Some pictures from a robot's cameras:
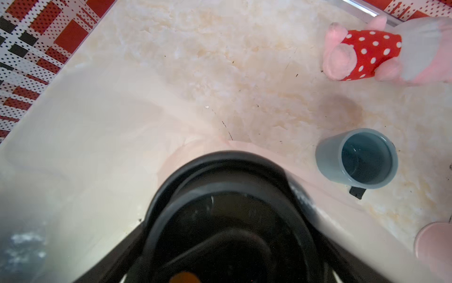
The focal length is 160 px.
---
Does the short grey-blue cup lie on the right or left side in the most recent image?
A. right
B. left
A.
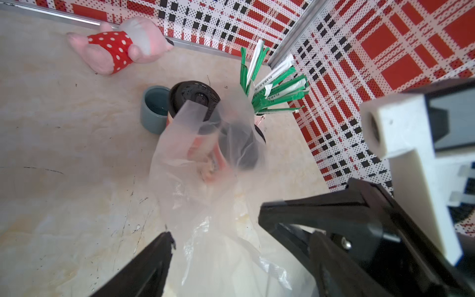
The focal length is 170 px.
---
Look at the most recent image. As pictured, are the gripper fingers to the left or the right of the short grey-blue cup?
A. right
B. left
A.
